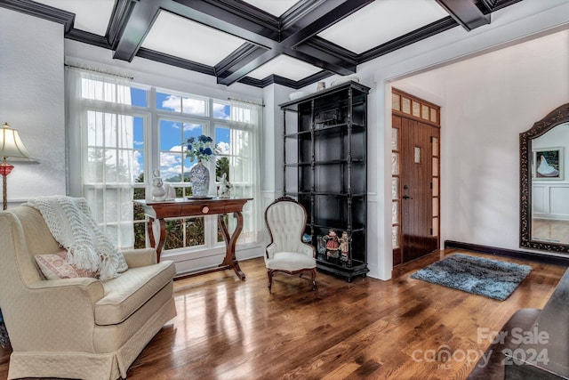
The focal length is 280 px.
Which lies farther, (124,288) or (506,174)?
(506,174)

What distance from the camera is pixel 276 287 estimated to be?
320 centimetres

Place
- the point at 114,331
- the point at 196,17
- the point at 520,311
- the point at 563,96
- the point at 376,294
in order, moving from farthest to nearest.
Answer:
the point at 563,96, the point at 376,294, the point at 196,17, the point at 114,331, the point at 520,311

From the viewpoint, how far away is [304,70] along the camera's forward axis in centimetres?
399

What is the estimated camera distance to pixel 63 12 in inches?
101

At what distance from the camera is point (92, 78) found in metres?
2.97

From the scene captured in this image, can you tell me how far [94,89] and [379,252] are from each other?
147 inches

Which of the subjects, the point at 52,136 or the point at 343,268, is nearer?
the point at 52,136

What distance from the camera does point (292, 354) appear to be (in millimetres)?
1925

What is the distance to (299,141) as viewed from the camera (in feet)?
13.8

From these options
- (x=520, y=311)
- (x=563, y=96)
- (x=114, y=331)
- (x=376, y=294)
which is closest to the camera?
(x=520, y=311)

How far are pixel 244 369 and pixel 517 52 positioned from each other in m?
5.48

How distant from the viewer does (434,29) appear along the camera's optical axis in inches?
110

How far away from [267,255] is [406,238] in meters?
2.18

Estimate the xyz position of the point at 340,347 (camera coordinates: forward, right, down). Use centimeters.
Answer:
(200, 40, 114)

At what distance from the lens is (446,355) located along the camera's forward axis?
1.91 metres

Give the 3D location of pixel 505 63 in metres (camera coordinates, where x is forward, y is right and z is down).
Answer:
(4.26, 3.40, -1.95)

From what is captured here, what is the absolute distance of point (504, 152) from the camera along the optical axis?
431 centimetres

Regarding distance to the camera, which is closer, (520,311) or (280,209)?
(520,311)

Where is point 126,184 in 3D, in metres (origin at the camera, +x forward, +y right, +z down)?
(3.16, -1.80, -0.06)

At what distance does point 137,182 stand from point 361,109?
9.72 feet

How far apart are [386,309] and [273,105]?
125 inches

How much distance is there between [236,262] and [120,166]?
5.90 feet
